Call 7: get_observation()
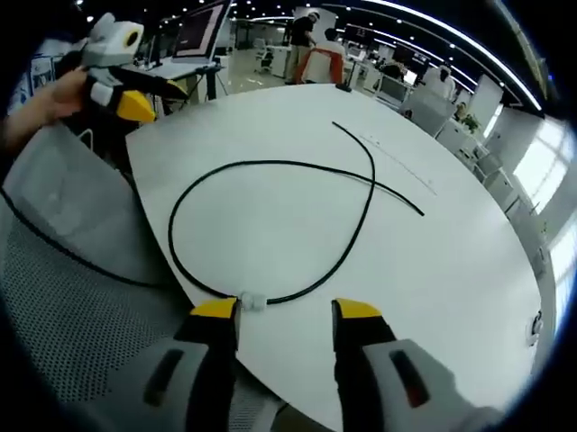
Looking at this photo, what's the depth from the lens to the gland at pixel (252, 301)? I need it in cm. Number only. 20.4
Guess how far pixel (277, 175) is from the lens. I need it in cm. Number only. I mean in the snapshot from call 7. 33.8
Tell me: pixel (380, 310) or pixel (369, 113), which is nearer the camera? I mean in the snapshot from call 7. pixel (380, 310)
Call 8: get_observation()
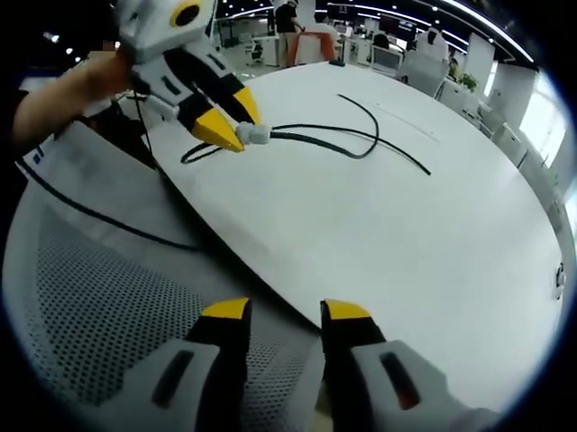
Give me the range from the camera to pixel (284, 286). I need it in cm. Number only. 21.2
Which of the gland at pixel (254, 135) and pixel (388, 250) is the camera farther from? pixel (388, 250)
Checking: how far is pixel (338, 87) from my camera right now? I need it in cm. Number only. 55.9
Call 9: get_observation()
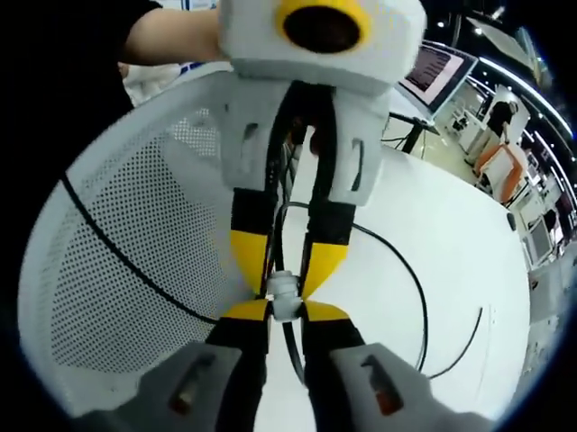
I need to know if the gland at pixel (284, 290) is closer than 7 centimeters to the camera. No
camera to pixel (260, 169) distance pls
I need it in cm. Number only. 8.8
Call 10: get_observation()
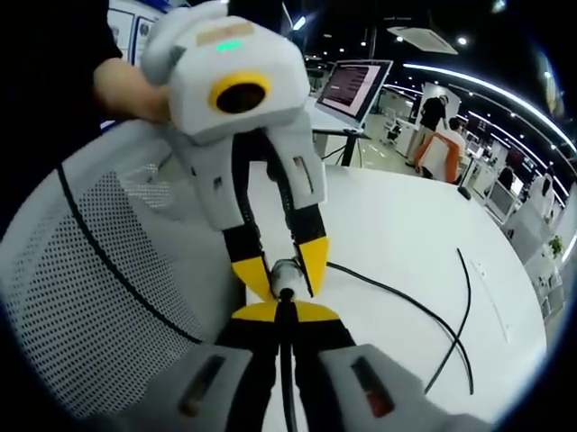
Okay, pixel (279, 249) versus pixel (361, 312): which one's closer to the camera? pixel (361, 312)
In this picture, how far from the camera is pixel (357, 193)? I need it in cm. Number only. 49.3
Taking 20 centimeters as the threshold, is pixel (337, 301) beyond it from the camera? Yes
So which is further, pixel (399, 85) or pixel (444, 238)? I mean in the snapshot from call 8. pixel (399, 85)
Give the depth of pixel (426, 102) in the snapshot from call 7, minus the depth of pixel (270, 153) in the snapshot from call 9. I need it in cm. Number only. 84.8
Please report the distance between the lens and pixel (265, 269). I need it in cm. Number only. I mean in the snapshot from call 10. 13.7
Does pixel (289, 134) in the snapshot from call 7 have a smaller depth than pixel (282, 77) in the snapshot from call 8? Yes
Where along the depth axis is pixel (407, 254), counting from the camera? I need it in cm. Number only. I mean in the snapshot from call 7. 27.1
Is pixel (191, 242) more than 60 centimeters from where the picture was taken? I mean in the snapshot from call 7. No
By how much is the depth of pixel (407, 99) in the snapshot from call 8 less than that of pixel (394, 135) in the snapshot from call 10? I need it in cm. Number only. 348.1
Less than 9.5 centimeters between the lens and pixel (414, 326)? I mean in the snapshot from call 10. No
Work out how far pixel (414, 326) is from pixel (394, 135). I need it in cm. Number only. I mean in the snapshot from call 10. 512.8
